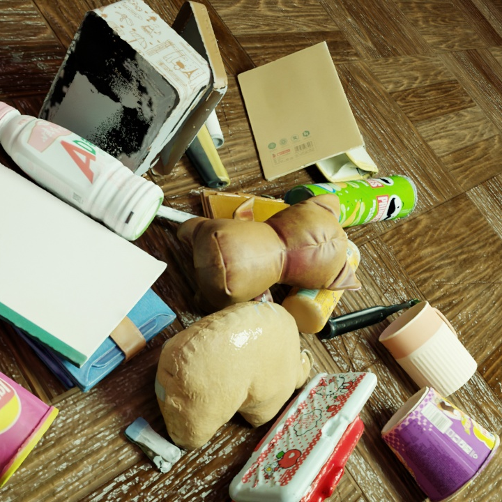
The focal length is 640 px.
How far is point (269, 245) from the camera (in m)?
0.662
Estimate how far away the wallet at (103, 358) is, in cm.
62.2
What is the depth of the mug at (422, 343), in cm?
85.9
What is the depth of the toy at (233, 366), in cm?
65.6
